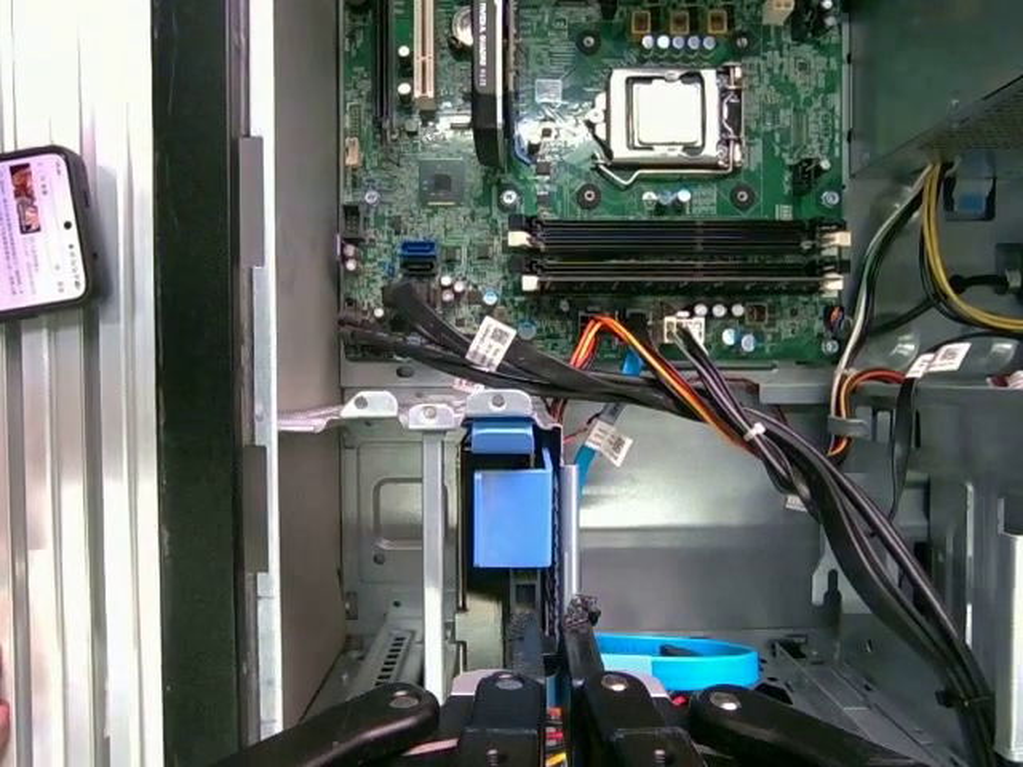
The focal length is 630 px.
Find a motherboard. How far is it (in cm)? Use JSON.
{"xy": [560, 163], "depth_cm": 30.5}
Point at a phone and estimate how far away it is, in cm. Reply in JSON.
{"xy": [48, 256], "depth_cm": 30.8}
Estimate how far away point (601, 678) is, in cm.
11.5
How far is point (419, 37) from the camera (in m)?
0.289
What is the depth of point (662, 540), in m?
0.328
